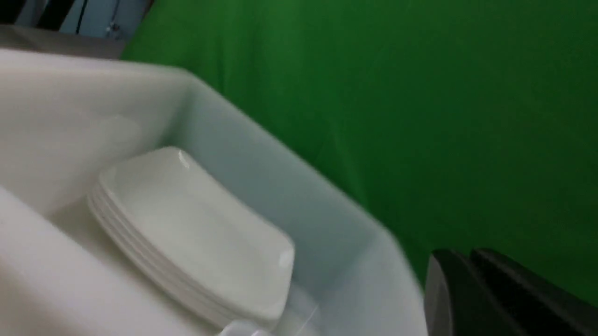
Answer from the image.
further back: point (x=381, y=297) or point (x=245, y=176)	point (x=245, y=176)
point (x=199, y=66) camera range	59.2 centimetres
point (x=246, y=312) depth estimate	41.2 centimetres
